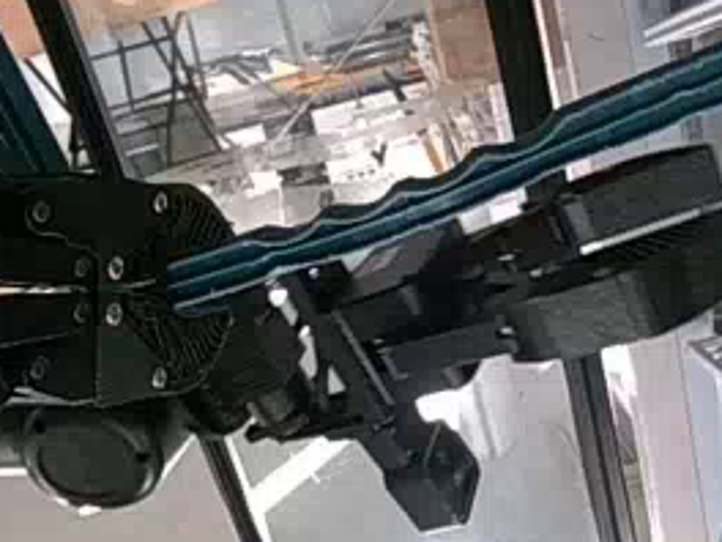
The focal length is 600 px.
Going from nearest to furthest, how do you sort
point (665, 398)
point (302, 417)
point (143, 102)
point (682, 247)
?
1. point (682, 247)
2. point (302, 417)
3. point (665, 398)
4. point (143, 102)

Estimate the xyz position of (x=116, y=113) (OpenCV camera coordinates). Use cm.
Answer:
(-27.4, -17.7, 70.3)

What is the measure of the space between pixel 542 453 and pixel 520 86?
42.2cm

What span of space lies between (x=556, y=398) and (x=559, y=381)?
21 mm

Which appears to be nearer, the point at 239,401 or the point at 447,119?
the point at 239,401

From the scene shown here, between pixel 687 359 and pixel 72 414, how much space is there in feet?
1.736

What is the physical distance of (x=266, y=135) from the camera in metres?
0.673

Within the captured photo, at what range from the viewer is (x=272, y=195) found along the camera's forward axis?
2.246ft

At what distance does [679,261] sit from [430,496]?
19.0cm

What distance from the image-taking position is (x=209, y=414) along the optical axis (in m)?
0.335

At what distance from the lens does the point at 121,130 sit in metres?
0.706

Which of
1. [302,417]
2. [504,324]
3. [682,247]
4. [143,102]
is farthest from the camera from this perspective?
[143,102]

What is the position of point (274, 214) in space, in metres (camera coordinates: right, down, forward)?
(-0.095, -0.063, 0.686)

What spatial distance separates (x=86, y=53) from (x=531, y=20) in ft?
1.592

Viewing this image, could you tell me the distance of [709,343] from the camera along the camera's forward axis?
0.539 meters

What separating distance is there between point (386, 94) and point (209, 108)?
200mm

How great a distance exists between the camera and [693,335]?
55.0 cm

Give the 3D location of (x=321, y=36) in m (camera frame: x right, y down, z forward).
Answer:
(-0.040, -0.246, 0.636)

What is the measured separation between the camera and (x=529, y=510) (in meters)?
0.711

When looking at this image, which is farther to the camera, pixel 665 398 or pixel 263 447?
pixel 263 447

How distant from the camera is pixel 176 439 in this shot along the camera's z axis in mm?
346

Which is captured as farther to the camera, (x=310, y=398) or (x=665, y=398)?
(x=665, y=398)

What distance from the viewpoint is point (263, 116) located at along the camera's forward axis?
0.670 meters
